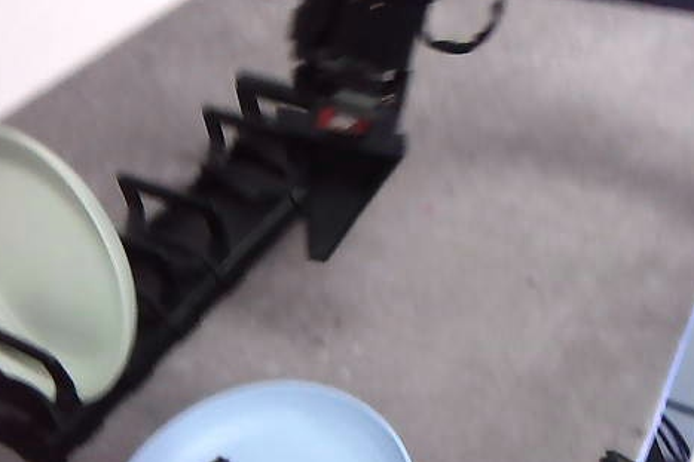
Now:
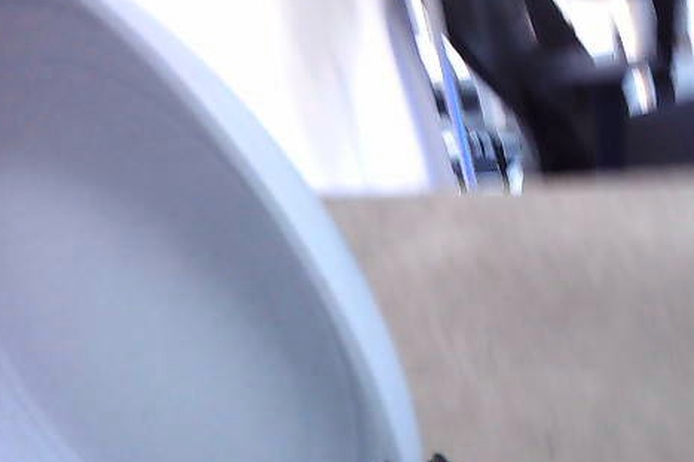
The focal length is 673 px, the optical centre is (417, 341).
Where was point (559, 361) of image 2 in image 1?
[491, 104]
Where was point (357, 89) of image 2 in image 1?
out of view
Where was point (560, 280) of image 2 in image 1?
[509, 48]
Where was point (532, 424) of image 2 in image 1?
[461, 140]
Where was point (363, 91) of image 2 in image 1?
out of view
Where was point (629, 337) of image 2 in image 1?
[545, 96]
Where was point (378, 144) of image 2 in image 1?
out of view
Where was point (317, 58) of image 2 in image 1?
out of view
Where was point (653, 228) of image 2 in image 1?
[591, 22]
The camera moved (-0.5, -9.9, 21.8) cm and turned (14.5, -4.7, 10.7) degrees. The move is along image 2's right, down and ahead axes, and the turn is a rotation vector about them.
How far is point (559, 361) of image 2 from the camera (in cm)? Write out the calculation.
In image 1: (491, 104)
Lens distortion: small
With the camera's turn undone = (491, 104) rotated by (-14.5, 4.7, -10.7) degrees = (514, 267)
Disparity in y = 267 − 361 = -94 px
Pixels from centre = 267 − 341 = -74 px
Depth = (focal length × move down − pixels from centre × move ahead) ÷ disparity = (673 × (-9.9) − (-74) × 21.8) ÷ (-94) = (-6662.7 − (-1613.2)) ÷ (-94) = -5049.5 ÷ (-94) = 53.7 cm
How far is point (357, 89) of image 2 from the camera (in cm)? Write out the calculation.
In image 1: out of view, so can't triangulate
Depth by eye ≈ 126.2 cm
